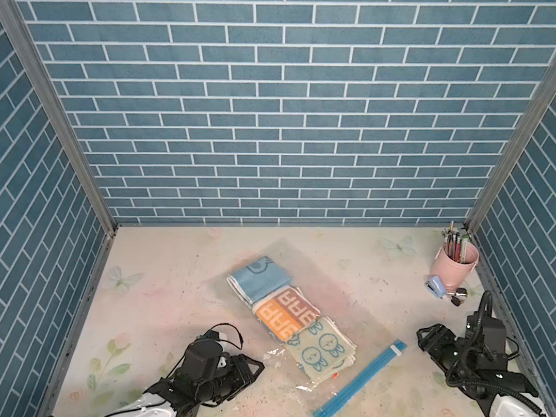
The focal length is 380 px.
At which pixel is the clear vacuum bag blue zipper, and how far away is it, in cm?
(327, 343), 94.7 cm
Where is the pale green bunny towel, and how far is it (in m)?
(321, 350), 0.935 m
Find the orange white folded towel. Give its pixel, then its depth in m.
(284, 315), 0.976 m
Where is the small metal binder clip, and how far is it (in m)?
(460, 292), 1.070 m
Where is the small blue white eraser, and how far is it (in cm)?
(435, 284), 105.2 cm
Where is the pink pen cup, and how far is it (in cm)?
(454, 263), 100.8 cm
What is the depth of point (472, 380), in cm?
62.3
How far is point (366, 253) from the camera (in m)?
1.18
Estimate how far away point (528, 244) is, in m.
1.01
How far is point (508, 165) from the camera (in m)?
1.07
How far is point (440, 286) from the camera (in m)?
1.05
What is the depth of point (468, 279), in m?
1.08
